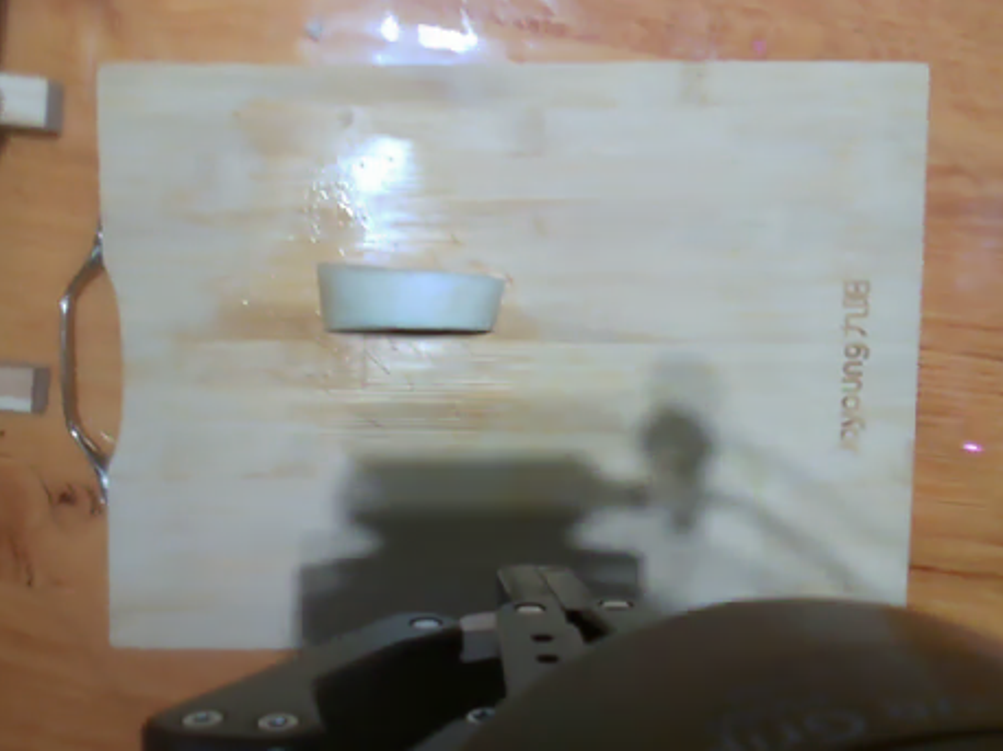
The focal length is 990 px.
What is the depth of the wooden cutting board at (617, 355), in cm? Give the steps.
True size ≈ 32.5 cm
Endpoints: (123, 355), (916, 355)
Size in the image = 916 - 123 = 793 px
Distance = focal length * true size / size in the image = 990 * 32.5 / 793 = 40.6 cm
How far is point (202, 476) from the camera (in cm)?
41.8
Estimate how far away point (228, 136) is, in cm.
40.6
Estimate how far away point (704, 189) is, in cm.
40.4
